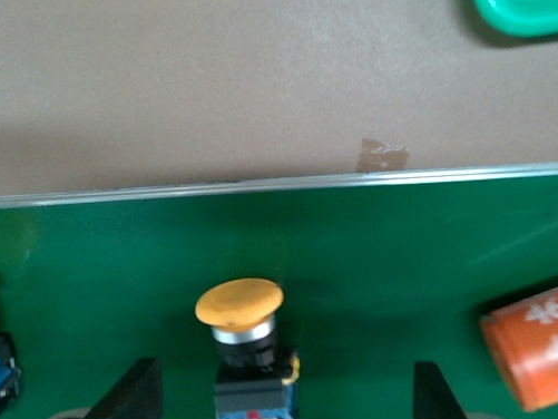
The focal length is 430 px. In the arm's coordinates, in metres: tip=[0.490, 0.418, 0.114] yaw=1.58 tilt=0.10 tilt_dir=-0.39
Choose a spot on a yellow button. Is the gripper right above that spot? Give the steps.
Yellow button: at (245, 359)
Where the gripper would land: (300, 318)
Error right in the picture ≈ -0.023 m
Error up in the picture ≈ -0.011 m
Picture right, in the arm's axes = (cos(yaw), sin(yaw)) = (cos(1.58), sin(1.58)) = (-0.009, 1.000)
Picture up, in the arm's axes = (-sin(yaw), cos(yaw)) = (-1.000, -0.009)
Move = error right × picture right + error up × picture up = -0.023 × (-0.009, 1.000) + (-0.011) × (-1.000, -0.009) = (0.011, -0.023) m
Goal = tip + move = (0.490, 0.418) + (0.011, -0.023) = (0.501, 0.395) m
Length of the move = √(0.011² + (-0.023)²) = 0.025 m
Lined up (within 0.02 m)? 0.025 ≥ 0.02, so no
